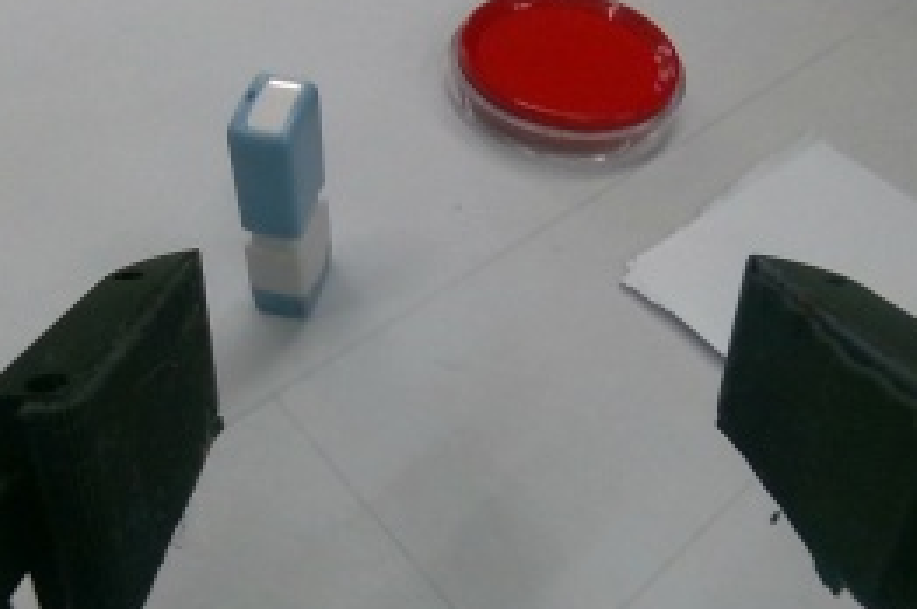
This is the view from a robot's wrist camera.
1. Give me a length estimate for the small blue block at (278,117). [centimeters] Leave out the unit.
3.5
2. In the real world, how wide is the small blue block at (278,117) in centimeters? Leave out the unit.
2.0
